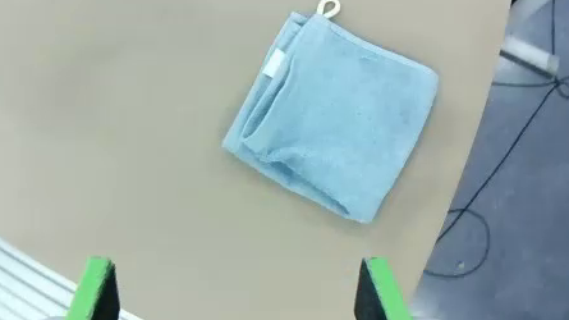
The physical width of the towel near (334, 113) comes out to 18 cm.
